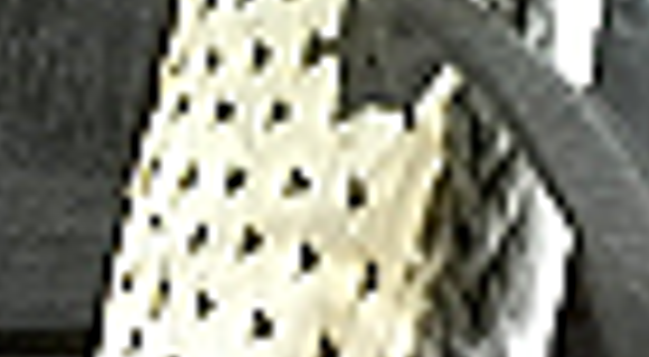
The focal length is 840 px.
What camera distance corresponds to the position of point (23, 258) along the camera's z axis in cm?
26.1

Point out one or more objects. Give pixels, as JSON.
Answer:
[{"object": "cream-white perforated basket", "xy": [296, 277]}]

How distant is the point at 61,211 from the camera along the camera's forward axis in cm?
26.4

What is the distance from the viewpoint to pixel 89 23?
0.865 feet

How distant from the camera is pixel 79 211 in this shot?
0.873 feet

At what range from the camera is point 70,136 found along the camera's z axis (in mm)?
264

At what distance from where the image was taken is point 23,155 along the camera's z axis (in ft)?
0.851
